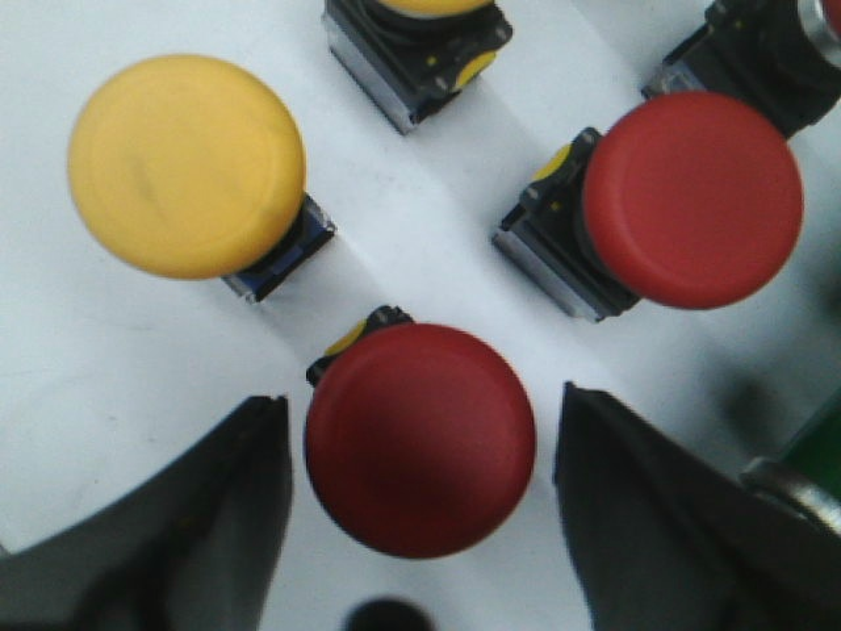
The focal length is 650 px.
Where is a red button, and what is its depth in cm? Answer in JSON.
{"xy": [418, 439], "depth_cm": 10.5}
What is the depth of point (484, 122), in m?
0.19
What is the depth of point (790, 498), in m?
0.12
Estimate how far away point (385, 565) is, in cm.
17.7
